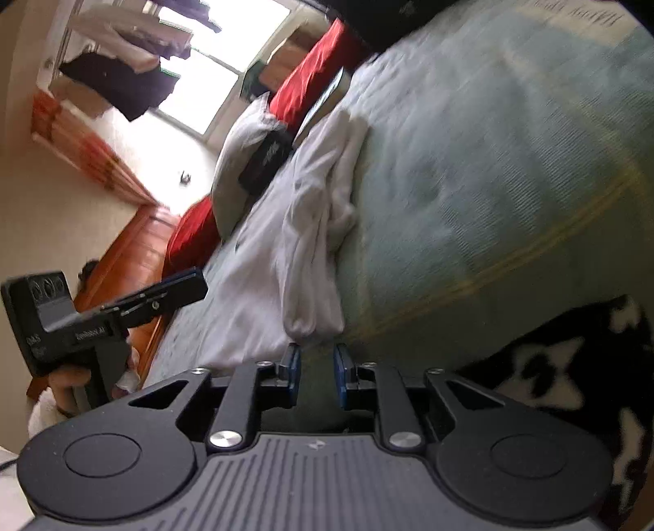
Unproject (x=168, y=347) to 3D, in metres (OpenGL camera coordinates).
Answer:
(-0.471, -0.210, -0.868)

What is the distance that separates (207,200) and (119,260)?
2.197 feet

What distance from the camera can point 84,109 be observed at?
140.0 centimetres

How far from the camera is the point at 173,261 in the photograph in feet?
4.40

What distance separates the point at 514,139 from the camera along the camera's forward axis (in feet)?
0.37

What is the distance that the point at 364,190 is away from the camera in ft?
0.71

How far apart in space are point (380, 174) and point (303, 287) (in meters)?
0.10

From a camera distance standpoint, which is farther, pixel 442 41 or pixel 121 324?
pixel 442 41

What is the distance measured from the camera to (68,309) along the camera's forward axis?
224mm

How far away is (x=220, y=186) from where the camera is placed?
3.131ft

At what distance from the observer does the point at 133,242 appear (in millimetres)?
1640

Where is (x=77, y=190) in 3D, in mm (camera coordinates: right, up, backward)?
(-1655, 630, -1546)

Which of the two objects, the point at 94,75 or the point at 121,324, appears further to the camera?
the point at 94,75

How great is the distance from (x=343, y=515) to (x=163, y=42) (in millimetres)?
2547

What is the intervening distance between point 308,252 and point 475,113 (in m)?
0.14

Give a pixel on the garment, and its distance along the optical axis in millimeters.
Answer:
(302,244), 189 millimeters

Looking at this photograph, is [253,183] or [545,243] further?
[253,183]

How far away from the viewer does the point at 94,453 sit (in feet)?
0.14
